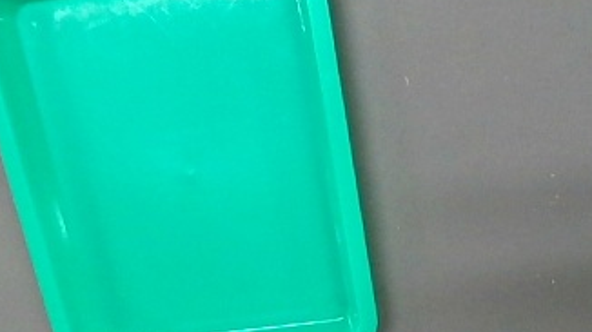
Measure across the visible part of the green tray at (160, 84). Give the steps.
Real span ≈ 26.6 cm
Opposite edges: (11, 192), (348, 133)
Span in pixels = √((348 - 11)² + (192 - 133)²) = 342 px
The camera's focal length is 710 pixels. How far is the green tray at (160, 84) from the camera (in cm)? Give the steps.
Distance = focal length · real span / span in pixels = 710 · 26.6 / 342 = 55.2 cm
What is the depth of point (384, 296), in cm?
57.5
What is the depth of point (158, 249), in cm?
57.6
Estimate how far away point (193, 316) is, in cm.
59.1
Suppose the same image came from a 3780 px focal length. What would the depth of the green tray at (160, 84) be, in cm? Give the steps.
Distance = focal length · real span / span in pixels = 3780 · 26.6 / 342 = 294.0 cm
